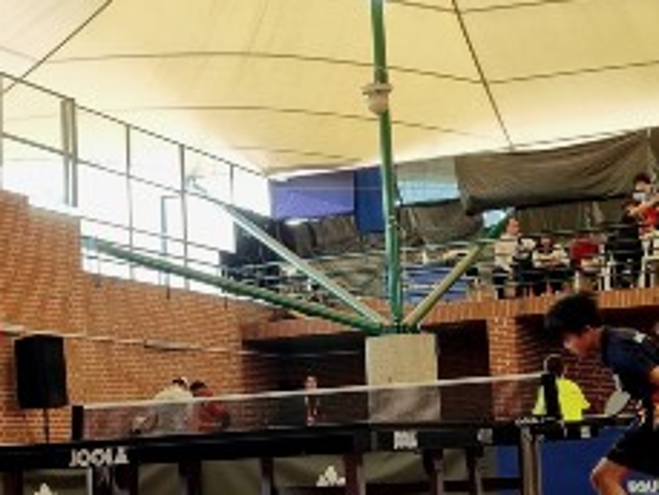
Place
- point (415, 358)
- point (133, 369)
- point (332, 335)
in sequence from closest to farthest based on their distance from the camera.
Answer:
point (415, 358) < point (133, 369) < point (332, 335)

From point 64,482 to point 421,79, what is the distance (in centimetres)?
956

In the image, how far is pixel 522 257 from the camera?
816 inches

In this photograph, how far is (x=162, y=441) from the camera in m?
4.49

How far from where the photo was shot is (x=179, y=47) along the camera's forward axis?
18436 millimetres

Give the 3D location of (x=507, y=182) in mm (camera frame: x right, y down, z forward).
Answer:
(2429, -884, 18906)

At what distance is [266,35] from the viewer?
1871cm

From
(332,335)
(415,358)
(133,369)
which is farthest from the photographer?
(332,335)

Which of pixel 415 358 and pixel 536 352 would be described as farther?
pixel 536 352

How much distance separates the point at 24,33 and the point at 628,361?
11469 millimetres

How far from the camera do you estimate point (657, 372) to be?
6.99 m

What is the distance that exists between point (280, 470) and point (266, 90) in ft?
32.8

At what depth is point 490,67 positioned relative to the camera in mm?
19277

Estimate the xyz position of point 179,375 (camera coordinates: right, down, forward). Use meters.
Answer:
(-2.25, 1.93, 20.44)

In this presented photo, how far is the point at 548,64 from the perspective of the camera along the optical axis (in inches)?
751

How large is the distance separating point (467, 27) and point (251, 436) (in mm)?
14301

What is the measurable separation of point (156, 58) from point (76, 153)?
170 cm

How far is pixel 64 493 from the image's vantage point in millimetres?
11980

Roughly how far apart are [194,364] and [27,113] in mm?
5012

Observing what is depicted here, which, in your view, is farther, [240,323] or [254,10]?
[240,323]

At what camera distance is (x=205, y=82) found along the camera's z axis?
64.7ft

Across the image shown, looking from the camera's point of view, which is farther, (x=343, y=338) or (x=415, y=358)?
(x=343, y=338)

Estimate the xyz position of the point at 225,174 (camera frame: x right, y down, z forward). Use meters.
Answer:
(-1.79, -1.26, 23.52)
